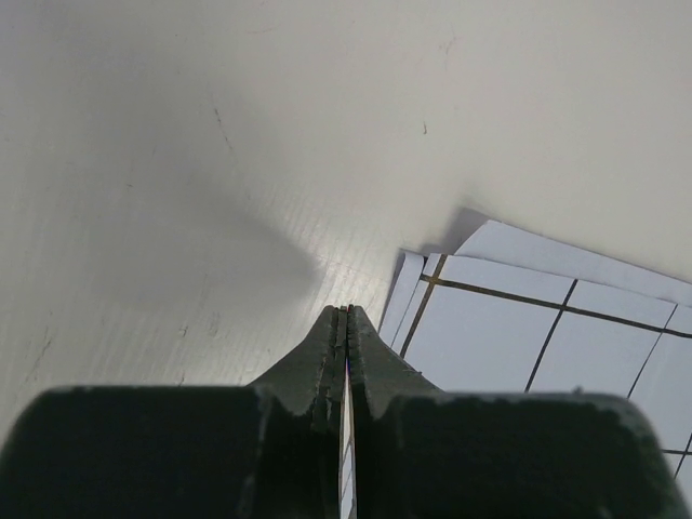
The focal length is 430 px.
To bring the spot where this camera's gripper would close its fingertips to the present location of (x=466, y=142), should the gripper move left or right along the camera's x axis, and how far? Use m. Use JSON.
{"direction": "right", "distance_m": 0.051}

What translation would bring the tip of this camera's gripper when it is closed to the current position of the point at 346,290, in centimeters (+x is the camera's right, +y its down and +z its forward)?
(0.0, -0.7, 2.7)

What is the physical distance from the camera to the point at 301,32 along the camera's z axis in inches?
5.79

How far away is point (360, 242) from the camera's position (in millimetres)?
174

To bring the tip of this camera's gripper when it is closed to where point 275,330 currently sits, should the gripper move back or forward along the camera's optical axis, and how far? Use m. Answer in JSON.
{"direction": "forward", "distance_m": 0.021}

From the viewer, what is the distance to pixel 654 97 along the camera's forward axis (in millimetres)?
209

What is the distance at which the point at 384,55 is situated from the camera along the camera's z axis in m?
0.159

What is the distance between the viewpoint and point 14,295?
137 mm

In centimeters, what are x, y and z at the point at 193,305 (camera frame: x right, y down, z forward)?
(-5.7, 1.5, 15.7)

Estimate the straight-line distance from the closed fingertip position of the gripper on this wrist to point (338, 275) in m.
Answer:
0.028

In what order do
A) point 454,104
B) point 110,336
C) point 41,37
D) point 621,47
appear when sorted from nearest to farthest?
point 41,37
point 110,336
point 454,104
point 621,47

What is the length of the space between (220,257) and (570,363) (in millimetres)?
196

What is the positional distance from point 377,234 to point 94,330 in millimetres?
111

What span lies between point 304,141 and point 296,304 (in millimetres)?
63

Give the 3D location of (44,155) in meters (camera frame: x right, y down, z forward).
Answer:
(-0.094, -0.034, 0.131)

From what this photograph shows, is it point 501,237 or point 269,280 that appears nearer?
point 269,280

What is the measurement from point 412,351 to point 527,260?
2.82 inches

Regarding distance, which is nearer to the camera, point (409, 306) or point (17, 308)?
point (17, 308)

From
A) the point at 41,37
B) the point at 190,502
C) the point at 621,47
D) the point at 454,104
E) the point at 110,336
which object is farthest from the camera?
the point at 621,47

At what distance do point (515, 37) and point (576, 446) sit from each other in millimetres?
189

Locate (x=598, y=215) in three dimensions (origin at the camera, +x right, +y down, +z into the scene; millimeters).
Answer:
(129, -25, 215)

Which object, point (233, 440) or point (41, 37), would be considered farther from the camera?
point (41, 37)

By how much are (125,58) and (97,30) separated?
0.033 feet

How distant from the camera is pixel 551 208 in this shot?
20.3cm

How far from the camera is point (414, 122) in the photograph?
0.169 metres

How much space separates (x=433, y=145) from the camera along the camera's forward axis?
0.174 metres

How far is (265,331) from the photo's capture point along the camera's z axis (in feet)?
0.554
